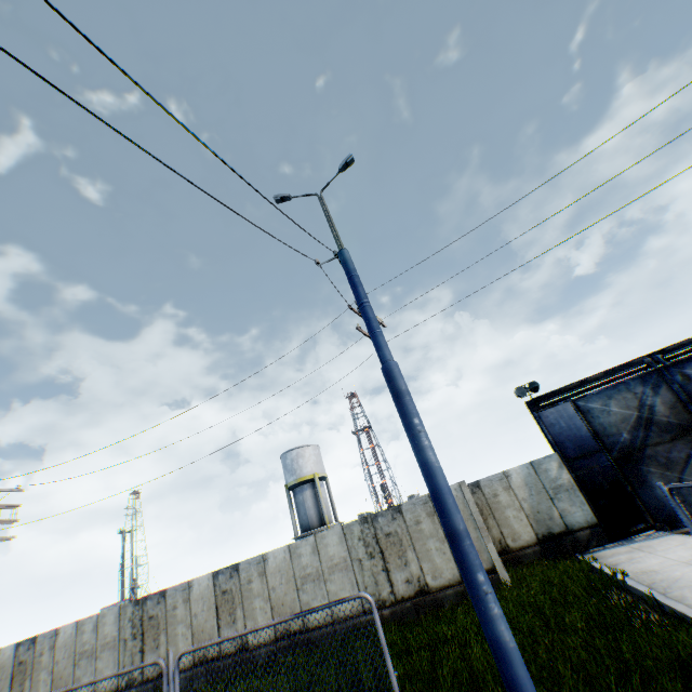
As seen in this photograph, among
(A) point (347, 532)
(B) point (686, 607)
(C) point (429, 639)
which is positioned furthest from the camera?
(A) point (347, 532)

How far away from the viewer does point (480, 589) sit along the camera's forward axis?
13.4 feet

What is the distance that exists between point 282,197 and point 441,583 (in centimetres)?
1323

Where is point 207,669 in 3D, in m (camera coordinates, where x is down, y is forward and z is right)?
(12.41, 13.26, -5.32)

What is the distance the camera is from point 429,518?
12.8 metres

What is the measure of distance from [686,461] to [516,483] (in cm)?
634

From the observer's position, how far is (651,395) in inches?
587

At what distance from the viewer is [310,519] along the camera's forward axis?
31.6 m

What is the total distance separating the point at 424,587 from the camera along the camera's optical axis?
39.6 ft

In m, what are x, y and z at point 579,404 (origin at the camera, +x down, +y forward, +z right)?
(2.67, 15.69, 10.56)

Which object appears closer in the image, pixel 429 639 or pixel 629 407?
pixel 429 639

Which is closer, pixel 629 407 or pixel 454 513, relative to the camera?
pixel 454 513

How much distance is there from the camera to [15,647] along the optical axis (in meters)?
16.3

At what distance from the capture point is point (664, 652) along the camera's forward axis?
17.4 ft

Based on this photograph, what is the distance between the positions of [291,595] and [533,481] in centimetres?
1103

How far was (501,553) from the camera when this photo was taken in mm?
14406

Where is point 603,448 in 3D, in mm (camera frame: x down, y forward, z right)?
(4363, 14773, 11011)

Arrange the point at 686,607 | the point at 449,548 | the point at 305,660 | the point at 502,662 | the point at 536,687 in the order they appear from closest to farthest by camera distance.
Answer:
the point at 502,662 → the point at 536,687 → the point at 686,607 → the point at 305,660 → the point at 449,548

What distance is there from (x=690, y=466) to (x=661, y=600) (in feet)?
31.0

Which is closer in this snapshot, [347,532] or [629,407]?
[347,532]

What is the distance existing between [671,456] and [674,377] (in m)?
3.41

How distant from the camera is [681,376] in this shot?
14844 mm

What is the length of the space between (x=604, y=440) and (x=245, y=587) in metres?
16.2
